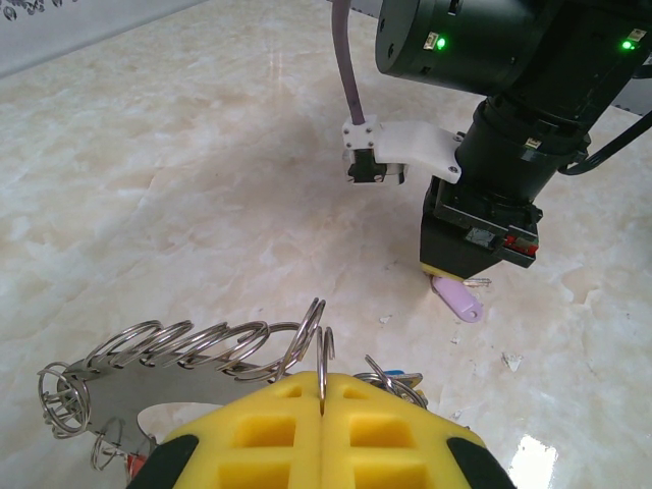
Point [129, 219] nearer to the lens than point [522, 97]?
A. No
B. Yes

A.

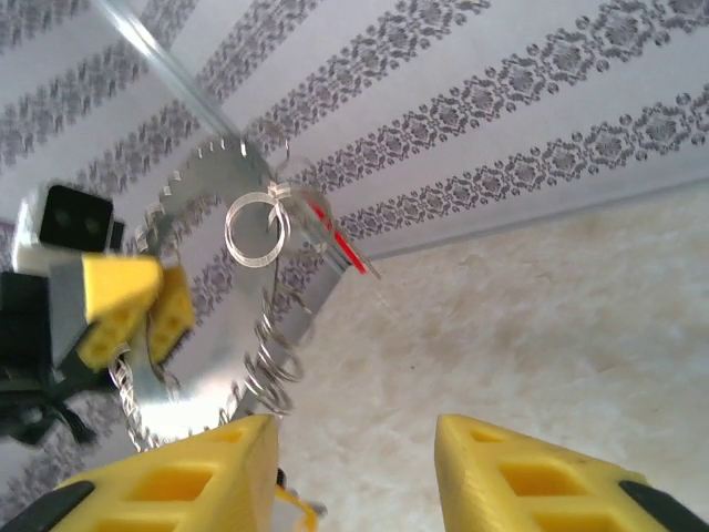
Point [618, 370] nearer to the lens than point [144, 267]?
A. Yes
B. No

B.

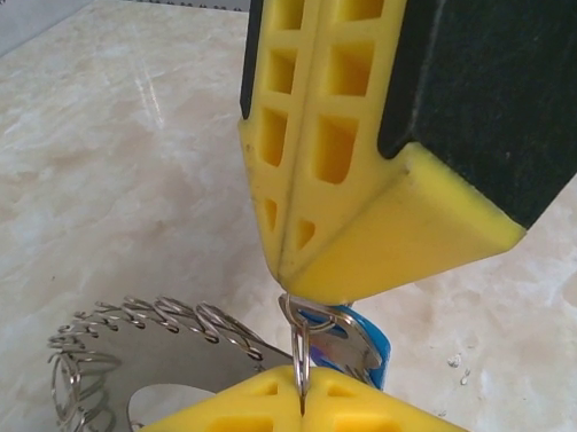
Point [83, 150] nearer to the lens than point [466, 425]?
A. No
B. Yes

A.

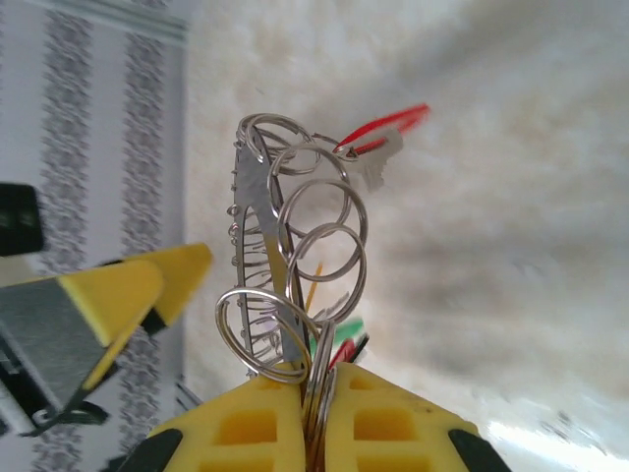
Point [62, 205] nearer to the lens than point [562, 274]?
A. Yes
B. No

B.

